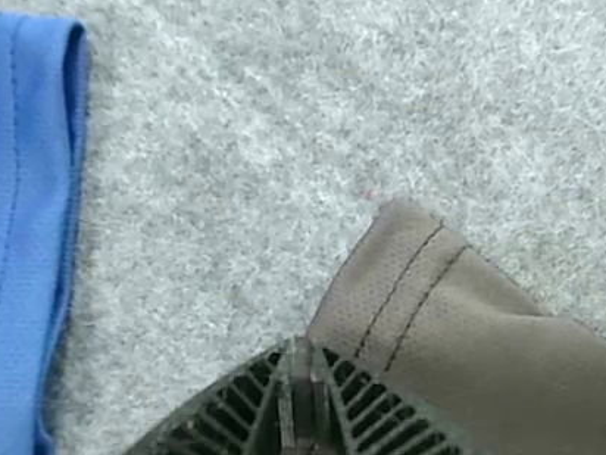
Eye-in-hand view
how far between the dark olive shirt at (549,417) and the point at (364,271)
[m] About 0.049 meters
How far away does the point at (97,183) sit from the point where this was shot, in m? About 0.146 meters
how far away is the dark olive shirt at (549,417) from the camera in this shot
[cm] About 13.6 centimeters
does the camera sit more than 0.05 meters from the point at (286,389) Yep
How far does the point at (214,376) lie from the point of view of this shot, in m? About 0.144 meters
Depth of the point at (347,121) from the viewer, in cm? About 14.7 centimeters
